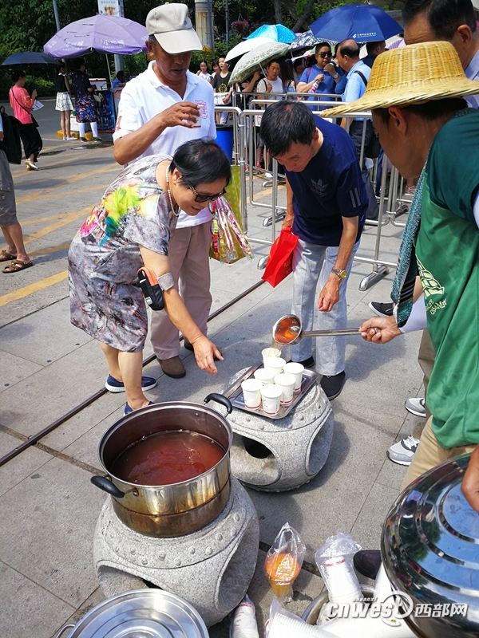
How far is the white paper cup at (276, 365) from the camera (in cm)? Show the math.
Edge pixels: (264, 363), (285, 363)
Physical span ≈ 11.4 cm
Span in pixels = 285 - 264 = 21 px
Focal length ≈ 510 px
Depth = focal length * physical span / span in pixels = 510 * 11.4 / 21 = 276.9 cm
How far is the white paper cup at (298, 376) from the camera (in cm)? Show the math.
Edge pixels: (295, 362), (295, 392)
Physical span ≈ 15.2 cm
Span in pixels = 392 - 362 = 30 px
Depth = focal length * physical span / span in pixels = 510 * 15.2 / 30 = 258.4 cm
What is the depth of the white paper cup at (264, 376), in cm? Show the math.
Edge pixels: (253, 375), (275, 375)
Physical span ≈ 11.3 cm
Span in pixels = 275 - 253 = 22 px
Depth = focal length * physical span / span in pixels = 510 * 11.3 / 22 = 262.0 cm
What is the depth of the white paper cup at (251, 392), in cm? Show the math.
Edge pixels: (251, 378), (251, 409)
Physical span ≈ 15.5 cm
Span in pixels = 409 - 378 = 31 px
Depth = focal length * physical span / span in pixels = 510 * 15.5 / 31 = 255.0 cm
